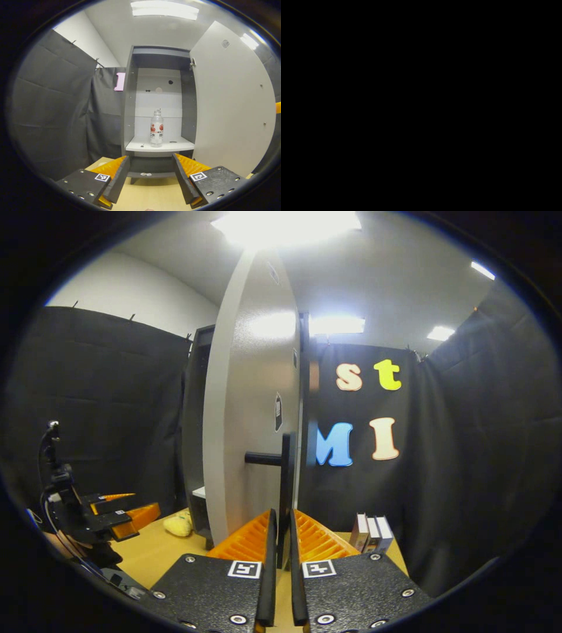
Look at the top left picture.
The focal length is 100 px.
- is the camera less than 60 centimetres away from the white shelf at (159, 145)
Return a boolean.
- True
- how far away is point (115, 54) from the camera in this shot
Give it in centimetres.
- Around 284.9 centimetres
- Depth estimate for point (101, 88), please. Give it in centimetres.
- Around 128.4 centimetres
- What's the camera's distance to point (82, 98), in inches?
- Around 42.7 inches
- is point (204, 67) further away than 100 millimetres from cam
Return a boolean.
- True
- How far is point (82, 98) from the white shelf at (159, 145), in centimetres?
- Around 114.0 centimetres
